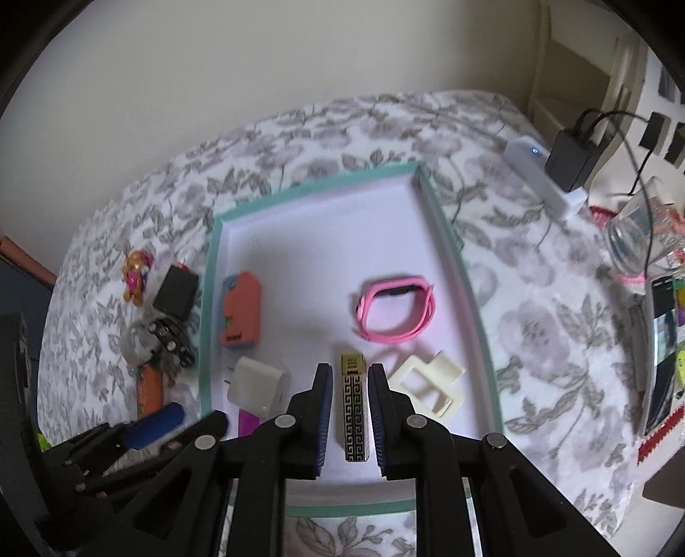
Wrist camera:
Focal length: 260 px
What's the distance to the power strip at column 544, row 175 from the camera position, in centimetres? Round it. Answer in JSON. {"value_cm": 21}
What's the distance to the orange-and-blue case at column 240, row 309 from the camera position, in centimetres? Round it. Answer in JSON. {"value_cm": 22}
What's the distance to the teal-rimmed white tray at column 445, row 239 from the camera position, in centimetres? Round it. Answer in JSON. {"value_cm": 22}
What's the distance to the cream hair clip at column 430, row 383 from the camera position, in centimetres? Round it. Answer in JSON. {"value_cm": 17}
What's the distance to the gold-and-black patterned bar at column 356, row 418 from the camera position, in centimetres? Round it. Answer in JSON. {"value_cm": 17}
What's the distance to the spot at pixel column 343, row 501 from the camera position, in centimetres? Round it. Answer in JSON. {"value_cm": 16}
